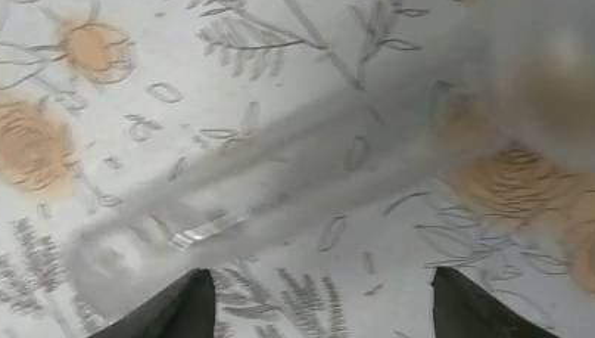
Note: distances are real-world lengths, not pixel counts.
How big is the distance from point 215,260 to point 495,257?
0.268 ft

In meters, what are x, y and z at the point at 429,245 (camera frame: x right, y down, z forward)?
(0.037, 0.022, 0.177)

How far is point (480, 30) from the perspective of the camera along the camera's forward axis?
0.156 meters

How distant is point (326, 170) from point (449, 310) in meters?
0.061

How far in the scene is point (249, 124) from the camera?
0.576 feet

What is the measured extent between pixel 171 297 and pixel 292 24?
0.079 metres

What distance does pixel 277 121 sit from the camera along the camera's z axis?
0.571 feet

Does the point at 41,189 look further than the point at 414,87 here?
Yes

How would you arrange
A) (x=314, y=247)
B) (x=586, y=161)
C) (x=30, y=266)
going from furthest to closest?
(x=30, y=266) → (x=314, y=247) → (x=586, y=161)

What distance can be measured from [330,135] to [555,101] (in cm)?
5.8

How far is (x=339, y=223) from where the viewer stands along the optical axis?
0.591 feet

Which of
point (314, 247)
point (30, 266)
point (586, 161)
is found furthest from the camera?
point (30, 266)

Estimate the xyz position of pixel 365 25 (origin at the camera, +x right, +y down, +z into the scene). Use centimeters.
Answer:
(1.7, -3.6, 16.1)

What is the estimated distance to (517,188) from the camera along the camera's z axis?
0.548 ft

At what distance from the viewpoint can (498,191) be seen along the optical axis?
0.168 m

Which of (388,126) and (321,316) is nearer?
(388,126)

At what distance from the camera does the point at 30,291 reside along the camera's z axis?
0.209 metres

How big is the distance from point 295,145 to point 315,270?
39mm

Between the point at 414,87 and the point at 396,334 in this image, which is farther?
the point at 396,334

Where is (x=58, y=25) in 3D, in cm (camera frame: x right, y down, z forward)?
(-6.4, -3.8, 17.7)

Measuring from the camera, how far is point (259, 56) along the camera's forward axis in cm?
16.9

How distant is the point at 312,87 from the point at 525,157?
5.8 centimetres

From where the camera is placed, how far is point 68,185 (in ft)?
0.632
